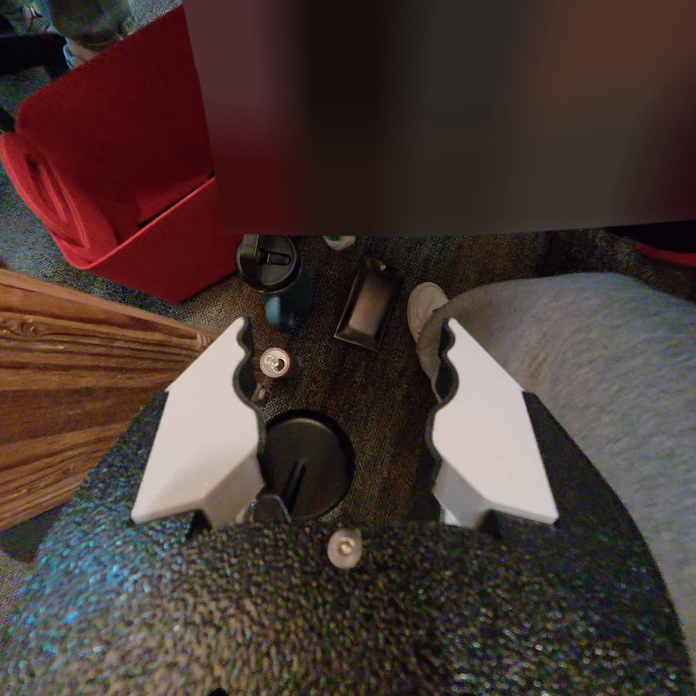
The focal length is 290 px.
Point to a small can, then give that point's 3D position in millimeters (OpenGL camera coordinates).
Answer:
(276, 362), at (-134, -27, -543)

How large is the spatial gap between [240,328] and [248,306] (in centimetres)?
62.9

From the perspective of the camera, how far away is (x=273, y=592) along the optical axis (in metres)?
0.045

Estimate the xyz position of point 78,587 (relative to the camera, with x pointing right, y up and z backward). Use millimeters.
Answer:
(-45, -40, -49)

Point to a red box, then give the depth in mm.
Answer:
(124, 170), 624 mm

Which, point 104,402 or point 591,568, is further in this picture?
point 104,402

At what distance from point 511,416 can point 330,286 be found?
66.1cm

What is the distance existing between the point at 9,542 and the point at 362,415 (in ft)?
2.395

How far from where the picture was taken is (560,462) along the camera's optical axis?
0.069 metres

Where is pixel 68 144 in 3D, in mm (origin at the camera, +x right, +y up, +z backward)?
(-509, 371, -533)

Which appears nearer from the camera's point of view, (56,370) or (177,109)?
(56,370)

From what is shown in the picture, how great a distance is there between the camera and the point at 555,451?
71 millimetres

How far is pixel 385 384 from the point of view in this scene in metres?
0.697

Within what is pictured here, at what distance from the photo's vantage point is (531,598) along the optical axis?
0.044 meters

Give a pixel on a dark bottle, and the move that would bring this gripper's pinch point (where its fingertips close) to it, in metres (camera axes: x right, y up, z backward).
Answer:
(278,277), offset (-0.106, 0.092, -0.291)

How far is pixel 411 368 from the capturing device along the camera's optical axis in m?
0.700

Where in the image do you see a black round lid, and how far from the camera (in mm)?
(305, 463), 663 mm

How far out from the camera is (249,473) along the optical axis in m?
0.069

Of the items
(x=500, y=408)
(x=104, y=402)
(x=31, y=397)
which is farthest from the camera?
(x=104, y=402)

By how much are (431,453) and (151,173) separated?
2.817 feet

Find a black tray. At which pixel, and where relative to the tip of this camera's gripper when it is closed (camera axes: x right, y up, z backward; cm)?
(367, 300), offset (4.6, 9.9, -54.7)

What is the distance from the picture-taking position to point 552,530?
0.186 ft
